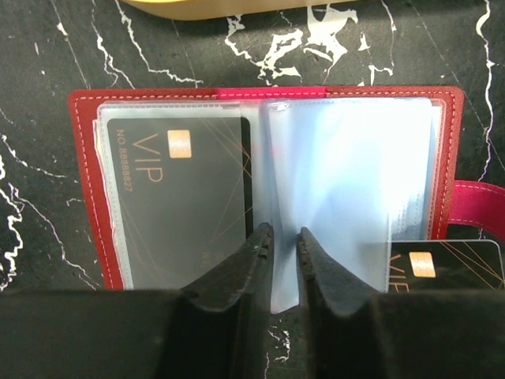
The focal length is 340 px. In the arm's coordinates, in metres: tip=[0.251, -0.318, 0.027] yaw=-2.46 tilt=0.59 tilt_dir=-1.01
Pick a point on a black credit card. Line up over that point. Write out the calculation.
Black credit card: at (180, 157)
Going straight down, the gripper lands at: (283, 233)
Error right in the image ~ -0.041 m
Error up in the image ~ 0.035 m
Image right, in the arm's axes = (cos(yaw), sin(yaw)) = (cos(-2.46), sin(-2.46)) = (-0.777, -0.630)
Image up, in the arm's axes = (-sin(yaw), cos(yaw)) = (0.630, -0.777)
Move = error right * image right + error up * image up = -0.041 * (-0.777, -0.630) + 0.035 * (0.630, -0.777) = (0.054, -0.001) m
Goal = tip + move = (0.251, -0.318) + (0.054, -0.001) = (0.305, -0.319) m
Distance to move = sqrt(0.054**2 + (-0.001)**2) = 0.054 m
Lined up before moving (within 0.02 m)? 0.054 >= 0.02, so no
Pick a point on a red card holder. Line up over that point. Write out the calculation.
Red card holder: at (470, 203)
Going straight down, the gripper lands at: (283, 233)
Error right in the image ~ 0.085 m
Error up in the image ~ 0.012 m
Image right, in the arm's axes = (cos(yaw), sin(yaw)) = (cos(-2.46), sin(-2.46)) = (-0.777, -0.630)
Image up, in the arm's axes = (-sin(yaw), cos(yaw)) = (0.630, -0.777)
Move = error right * image right + error up * image up = 0.085 * (-0.777, -0.630) + 0.012 * (0.630, -0.777) = (-0.058, -0.063) m
Goal = tip + move = (0.251, -0.318) + (-0.058, -0.063) = (0.193, -0.381) m
Distance to move = sqrt((-0.058)**2 + (-0.063)**2) = 0.086 m
Lined up before moving (within 0.02 m)? 0.086 >= 0.02, so no
